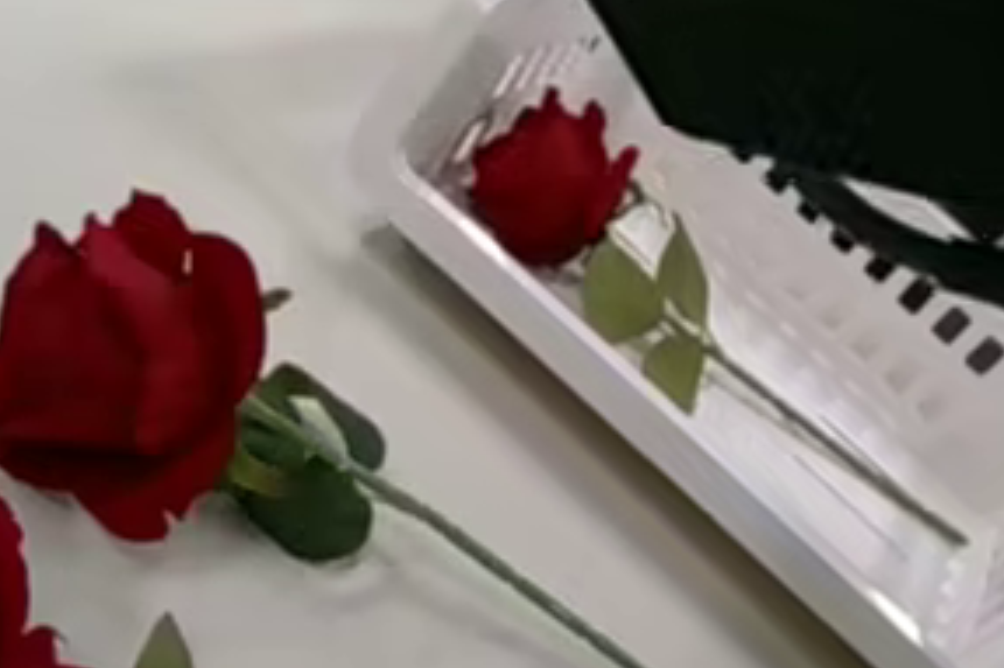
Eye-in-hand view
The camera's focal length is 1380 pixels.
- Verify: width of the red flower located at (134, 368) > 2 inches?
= Yes
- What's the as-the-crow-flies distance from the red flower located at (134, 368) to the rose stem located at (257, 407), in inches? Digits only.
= 2.1
